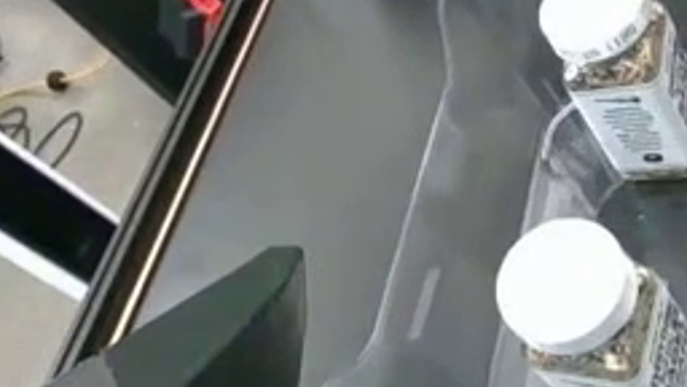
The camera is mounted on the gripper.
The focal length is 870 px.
Question: Is the lid at pixel <567, 270>'s width bigger than 4 inches?
Answer: No

Question: Q: distance between the white-lidded jar at pixel <597, 321> and the lid at pixel <567, 270>, in inches?
Answer: 0.8 inches

